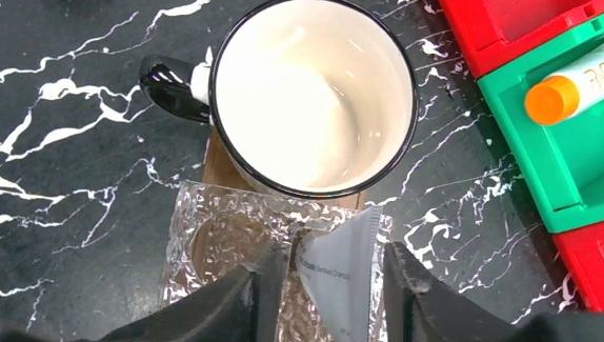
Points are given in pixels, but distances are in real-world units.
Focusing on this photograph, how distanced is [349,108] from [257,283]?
0.374ft

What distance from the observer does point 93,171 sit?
300 millimetres

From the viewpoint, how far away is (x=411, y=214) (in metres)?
0.32

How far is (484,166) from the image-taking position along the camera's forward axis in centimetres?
32.7

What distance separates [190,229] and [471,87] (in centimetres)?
23.6

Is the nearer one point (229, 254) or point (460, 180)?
point (229, 254)

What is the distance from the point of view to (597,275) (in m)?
0.28

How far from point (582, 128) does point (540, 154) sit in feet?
0.26

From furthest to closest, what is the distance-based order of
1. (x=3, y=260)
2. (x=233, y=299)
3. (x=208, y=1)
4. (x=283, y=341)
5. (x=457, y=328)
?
(x=208, y=1) > (x=3, y=260) > (x=283, y=341) > (x=233, y=299) > (x=457, y=328)

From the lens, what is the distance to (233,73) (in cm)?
19.3

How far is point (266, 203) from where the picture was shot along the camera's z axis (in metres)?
0.20

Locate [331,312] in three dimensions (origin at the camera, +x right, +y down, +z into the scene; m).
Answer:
(0.010, 0.048, 0.152)

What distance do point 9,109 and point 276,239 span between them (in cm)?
20.3

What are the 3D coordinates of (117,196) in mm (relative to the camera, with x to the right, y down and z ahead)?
(-115, 16, 299)

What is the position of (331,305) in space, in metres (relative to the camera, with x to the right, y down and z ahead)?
(0.010, 0.046, 0.153)

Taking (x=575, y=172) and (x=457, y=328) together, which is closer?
(x=457, y=328)

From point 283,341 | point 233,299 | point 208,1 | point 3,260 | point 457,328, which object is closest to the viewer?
point 457,328

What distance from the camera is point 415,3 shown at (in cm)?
33.5

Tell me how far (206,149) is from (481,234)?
0.20 m

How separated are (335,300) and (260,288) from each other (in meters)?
0.05

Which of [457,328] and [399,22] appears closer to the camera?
[457,328]

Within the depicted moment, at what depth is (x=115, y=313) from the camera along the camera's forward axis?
291 millimetres

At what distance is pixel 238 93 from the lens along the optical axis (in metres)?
0.19
